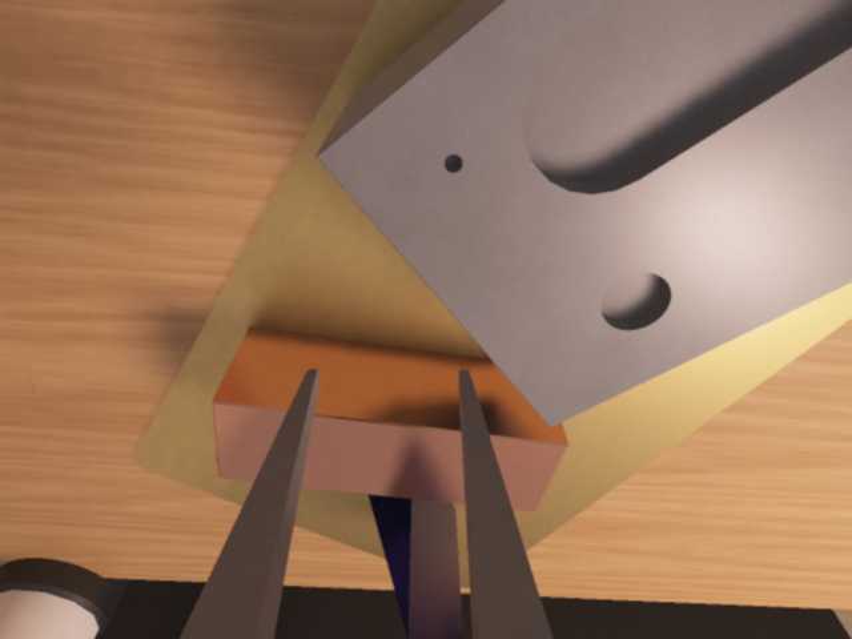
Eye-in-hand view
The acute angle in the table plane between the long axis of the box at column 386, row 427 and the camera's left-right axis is 10 deg.
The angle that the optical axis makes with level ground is 56 deg.
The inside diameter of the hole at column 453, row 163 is 0.5 cm.
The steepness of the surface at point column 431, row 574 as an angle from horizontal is 90 deg.
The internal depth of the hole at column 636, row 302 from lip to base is 0.7 cm.
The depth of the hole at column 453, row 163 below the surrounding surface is 0.4 cm.
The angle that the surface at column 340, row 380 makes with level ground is 90 deg.
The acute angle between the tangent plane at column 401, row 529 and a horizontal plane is 90 deg.
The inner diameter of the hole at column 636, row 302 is 2.2 cm.
